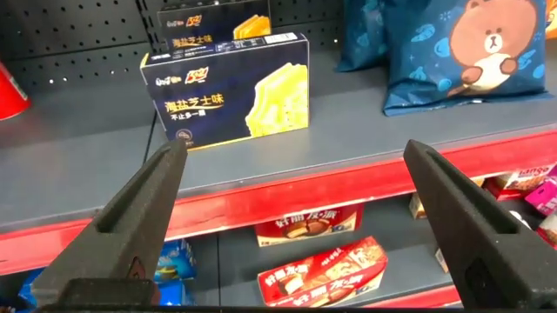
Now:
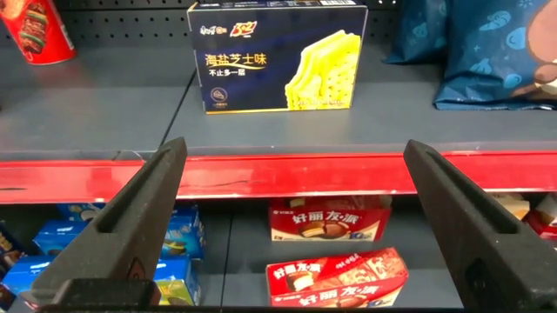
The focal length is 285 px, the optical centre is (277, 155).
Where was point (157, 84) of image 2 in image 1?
[121, 127]
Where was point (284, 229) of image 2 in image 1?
[269, 235]
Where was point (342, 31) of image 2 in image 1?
[289, 64]
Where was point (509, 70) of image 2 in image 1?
[440, 76]
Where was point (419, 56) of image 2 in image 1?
[366, 63]
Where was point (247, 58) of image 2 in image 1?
[205, 100]
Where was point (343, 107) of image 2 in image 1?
[302, 127]
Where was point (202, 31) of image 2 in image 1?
[157, 83]
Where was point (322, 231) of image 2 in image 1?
[305, 230]
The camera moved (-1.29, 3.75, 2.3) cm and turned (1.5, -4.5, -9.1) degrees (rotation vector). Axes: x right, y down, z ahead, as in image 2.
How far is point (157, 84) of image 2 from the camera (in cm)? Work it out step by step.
In image 1: (121, 127)
Lens distortion: small
Corrected for the turn = (121, 127) rotated by (-1.5, 4.5, 9.1) degrees = (155, 114)
Shift in y = 114 − 84 = 30 px
Pixels from centre = 114 − 155 = -41 px
Depth = (focal length × move down − pixels from centre × move ahead) / shift = (285 × 3.75 − (-41) × 2.3) / 30 = (1068.75 − (-94.3)) / 30 = 1163.05 / 30 = 38.8 cm
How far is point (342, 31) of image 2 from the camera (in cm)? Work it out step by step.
In image 1: (289, 64)
Lens distortion: small
Corrected for the turn = (289, 64) rotated by (-1.5, 4.5, 9.1) degrees = (325, 76)
Shift in y = 76 − 31 = 45 px
Pixels from centre = 76 − 155 = -79 px
Depth = (focal length × move down − pixels from centre × move ahead) / shift = (285 × 3.75 − (-79) × 2.3) / 45 = (1068.75 − (-181.7)) / 45 = 1250.45 / 45 = 27.8 cm
